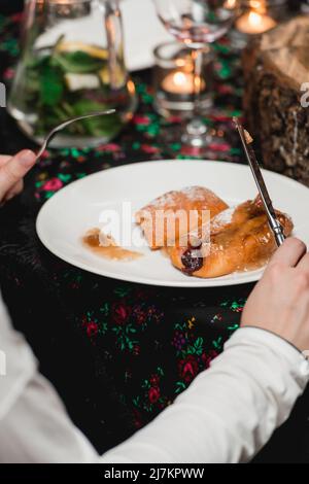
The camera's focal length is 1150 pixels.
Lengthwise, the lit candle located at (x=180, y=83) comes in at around 0.2 feet.
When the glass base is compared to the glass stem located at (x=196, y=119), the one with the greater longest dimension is the glass stem.
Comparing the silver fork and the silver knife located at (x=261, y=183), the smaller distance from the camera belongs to the silver knife.
